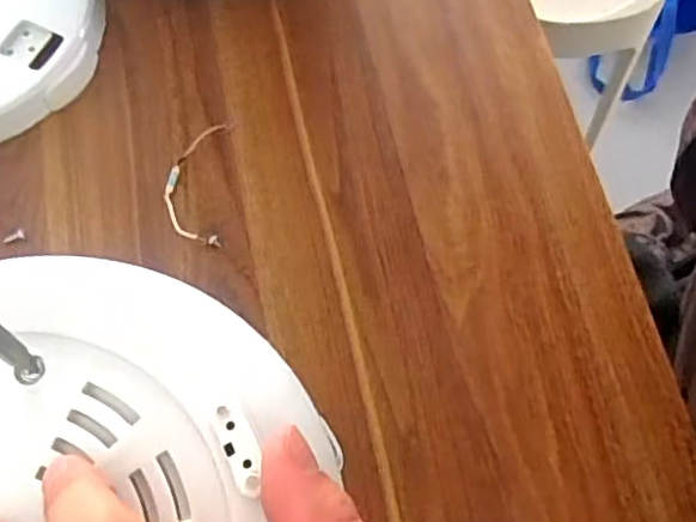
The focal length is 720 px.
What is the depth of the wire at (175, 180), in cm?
45.1
